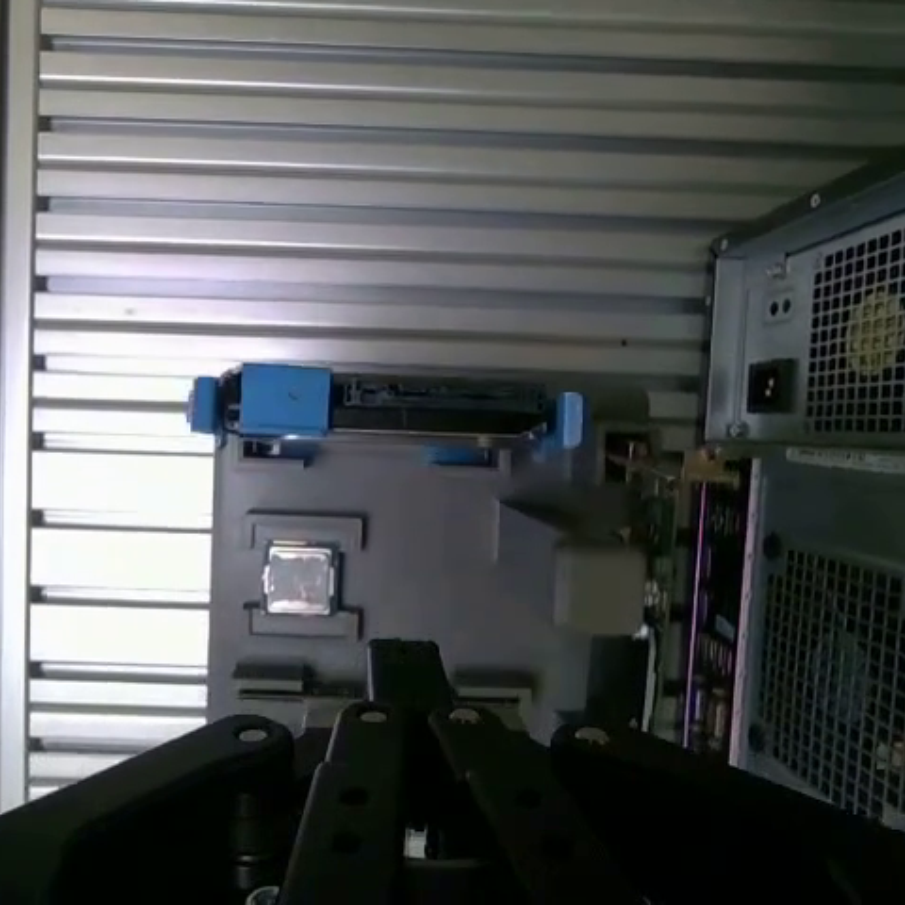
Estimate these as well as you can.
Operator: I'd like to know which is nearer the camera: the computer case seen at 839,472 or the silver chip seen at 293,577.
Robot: That would be the computer case.
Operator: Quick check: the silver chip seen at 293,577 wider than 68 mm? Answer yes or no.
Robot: No
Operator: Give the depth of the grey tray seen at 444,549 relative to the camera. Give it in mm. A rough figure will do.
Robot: About 374 mm.
